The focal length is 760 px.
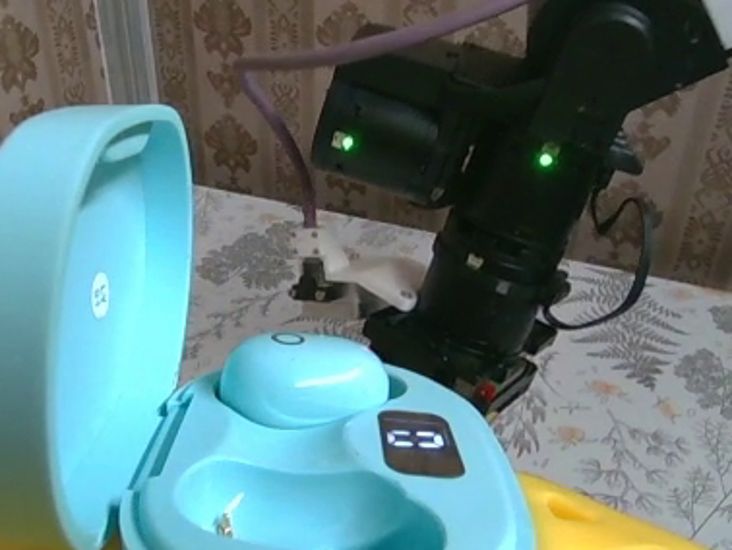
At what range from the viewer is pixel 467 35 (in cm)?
69.1

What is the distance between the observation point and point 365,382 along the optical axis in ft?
0.30

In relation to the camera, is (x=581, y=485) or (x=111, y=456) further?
(x=581, y=485)

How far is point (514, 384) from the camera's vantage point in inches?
14.61

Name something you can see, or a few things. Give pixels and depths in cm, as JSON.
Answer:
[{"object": "charging case", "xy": [332, 525], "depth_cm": 7.5}]

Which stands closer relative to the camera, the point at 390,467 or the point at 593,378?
the point at 390,467

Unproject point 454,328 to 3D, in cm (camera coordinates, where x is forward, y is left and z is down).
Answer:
(36.0, -4.1, 2.5)

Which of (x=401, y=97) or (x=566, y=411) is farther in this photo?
(x=566, y=411)

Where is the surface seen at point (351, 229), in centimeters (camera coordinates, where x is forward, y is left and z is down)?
(73.6, 1.5, -4.5)

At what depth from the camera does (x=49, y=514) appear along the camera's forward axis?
60 mm

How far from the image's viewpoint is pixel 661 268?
29.44 inches

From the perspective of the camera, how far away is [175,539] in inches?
2.51

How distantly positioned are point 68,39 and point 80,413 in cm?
76.8

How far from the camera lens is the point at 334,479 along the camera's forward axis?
76 millimetres

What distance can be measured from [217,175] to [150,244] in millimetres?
802

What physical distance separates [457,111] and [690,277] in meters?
0.50

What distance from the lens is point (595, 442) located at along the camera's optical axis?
51.7cm

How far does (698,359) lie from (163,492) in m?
0.59
